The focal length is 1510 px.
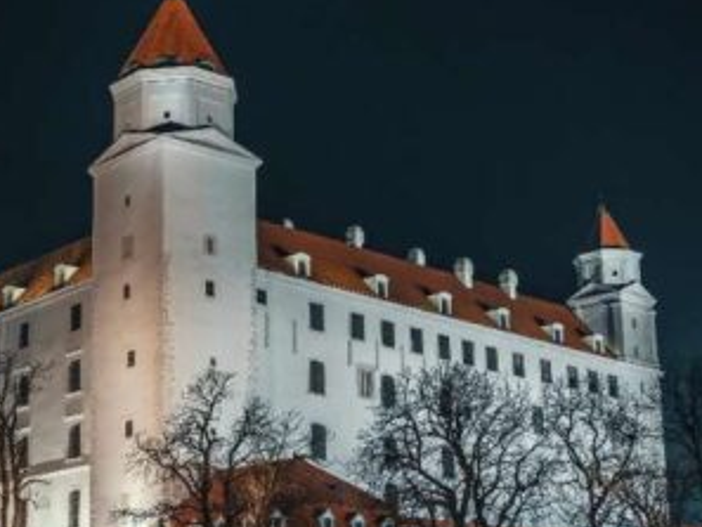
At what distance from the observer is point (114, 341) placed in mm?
66489

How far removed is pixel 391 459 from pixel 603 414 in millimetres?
16372

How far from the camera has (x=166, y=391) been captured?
63.4 metres

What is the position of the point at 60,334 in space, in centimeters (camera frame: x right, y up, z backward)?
(-1398, -340, -7166)

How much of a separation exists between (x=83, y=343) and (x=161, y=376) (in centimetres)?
768

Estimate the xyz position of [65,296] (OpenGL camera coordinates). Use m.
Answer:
(-13.79, -1.58, -71.95)

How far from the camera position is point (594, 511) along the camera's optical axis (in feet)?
172

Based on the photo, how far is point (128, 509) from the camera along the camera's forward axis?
6167 centimetres

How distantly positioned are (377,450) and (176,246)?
40.8 ft

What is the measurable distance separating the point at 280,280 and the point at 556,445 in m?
14.8

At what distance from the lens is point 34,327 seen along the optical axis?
73408 mm

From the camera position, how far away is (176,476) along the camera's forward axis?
56.7m

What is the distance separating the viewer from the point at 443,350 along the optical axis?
79456 millimetres

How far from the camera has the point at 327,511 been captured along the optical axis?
58.5 metres

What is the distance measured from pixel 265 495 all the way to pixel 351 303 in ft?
78.7

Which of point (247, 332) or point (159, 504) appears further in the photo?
point (247, 332)

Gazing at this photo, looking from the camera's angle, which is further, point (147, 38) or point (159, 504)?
point (147, 38)

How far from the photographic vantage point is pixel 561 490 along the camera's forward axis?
222ft

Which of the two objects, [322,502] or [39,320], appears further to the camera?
[39,320]

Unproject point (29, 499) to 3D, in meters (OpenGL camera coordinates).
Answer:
(-14.69, -10.84, -67.70)

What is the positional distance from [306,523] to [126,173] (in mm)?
20111
